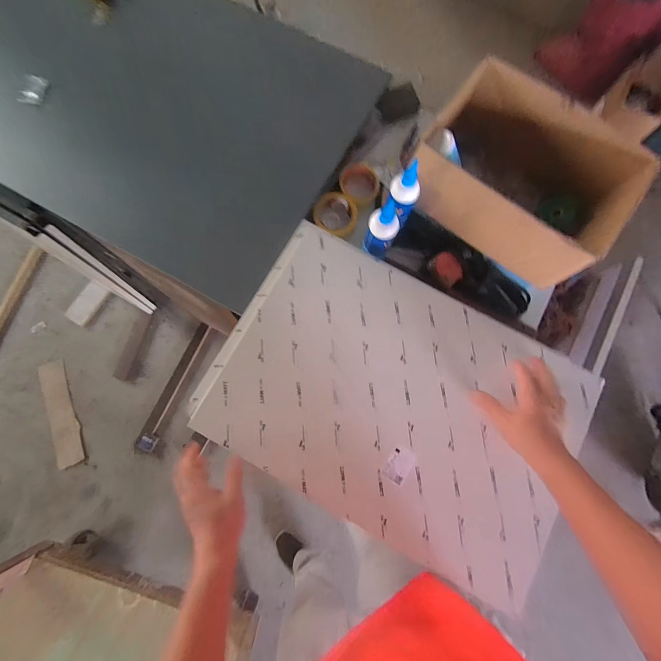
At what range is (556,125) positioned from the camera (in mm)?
576

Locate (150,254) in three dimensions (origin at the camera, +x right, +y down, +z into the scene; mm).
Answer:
(-694, -295, 1140)

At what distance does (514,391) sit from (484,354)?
0.258 feet

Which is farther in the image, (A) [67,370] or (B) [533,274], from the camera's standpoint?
(A) [67,370]

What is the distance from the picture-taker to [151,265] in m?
1.14

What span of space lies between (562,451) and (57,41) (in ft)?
4.68

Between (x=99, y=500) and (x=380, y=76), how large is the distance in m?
1.87

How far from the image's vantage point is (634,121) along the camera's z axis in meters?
1.35

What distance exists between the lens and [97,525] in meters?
1.27

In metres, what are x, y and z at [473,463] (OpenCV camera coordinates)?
(0.243, 0.226, 0.501)

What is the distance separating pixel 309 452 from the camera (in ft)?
1.63

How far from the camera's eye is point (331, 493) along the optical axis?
48.5cm

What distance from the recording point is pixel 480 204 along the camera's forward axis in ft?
1.74

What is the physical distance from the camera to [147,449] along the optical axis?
1.29m

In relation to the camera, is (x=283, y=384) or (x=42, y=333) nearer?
(x=283, y=384)

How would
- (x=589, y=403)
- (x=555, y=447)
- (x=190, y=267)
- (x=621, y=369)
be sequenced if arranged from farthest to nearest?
(x=621, y=369) → (x=190, y=267) → (x=589, y=403) → (x=555, y=447)

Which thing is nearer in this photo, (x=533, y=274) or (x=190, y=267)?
(x=533, y=274)

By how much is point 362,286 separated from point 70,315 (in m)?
1.58

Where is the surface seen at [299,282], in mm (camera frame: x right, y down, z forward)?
(-57, -88, 545)

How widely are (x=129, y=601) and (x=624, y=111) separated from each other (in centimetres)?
283.2

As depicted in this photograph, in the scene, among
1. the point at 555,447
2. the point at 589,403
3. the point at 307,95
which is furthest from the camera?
the point at 307,95

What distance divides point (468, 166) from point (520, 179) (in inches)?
4.69

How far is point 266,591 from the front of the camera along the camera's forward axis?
3.941ft
